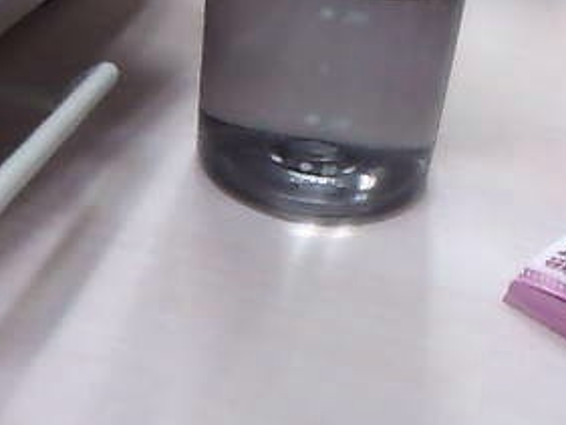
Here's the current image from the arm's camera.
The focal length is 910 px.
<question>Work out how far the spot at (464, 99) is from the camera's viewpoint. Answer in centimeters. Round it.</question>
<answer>33</answer>
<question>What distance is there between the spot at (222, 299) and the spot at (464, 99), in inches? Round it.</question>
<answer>6</answer>
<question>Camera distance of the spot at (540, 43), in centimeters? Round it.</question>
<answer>39</answer>
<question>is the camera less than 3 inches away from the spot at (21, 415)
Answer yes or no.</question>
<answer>No.</answer>
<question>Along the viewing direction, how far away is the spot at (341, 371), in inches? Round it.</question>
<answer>8</answer>
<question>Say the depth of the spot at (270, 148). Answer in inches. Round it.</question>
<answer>10</answer>
